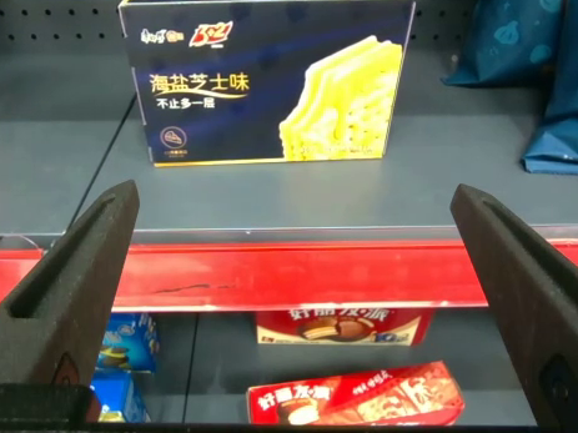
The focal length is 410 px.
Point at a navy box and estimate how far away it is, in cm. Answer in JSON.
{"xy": [271, 77], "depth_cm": 28.4}
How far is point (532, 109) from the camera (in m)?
0.369
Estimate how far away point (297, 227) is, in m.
0.258
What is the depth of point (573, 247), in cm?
25.3
